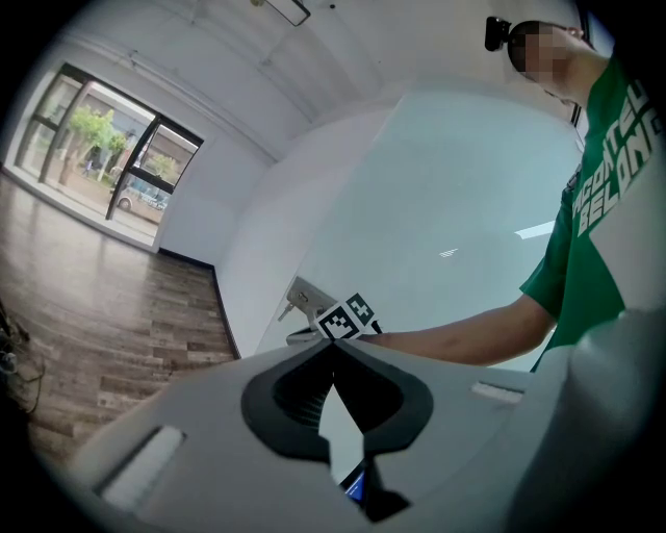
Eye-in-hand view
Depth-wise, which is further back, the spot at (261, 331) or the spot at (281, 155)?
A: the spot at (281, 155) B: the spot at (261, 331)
A
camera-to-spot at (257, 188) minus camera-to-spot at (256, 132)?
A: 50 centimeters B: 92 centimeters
A
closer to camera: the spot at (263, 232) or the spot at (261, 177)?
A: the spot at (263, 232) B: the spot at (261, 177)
A
